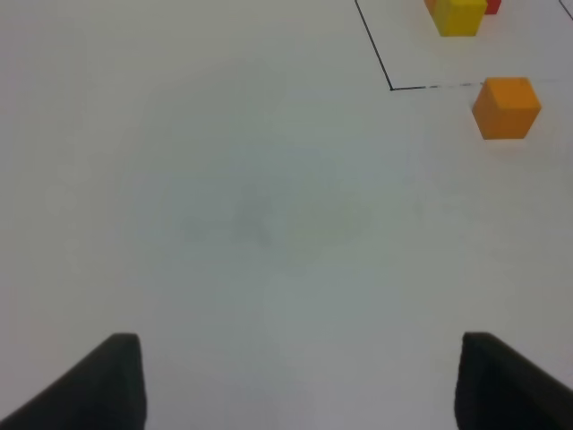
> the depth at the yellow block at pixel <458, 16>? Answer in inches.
Somewhere near 23.0 in.
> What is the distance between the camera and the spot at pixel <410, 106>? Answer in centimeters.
Looks like 53.0 cm.
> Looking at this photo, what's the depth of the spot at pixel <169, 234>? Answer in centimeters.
Somewhere near 42.9 cm.
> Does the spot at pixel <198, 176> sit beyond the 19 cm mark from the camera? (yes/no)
Yes.
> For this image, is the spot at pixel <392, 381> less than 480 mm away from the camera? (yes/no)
Yes.
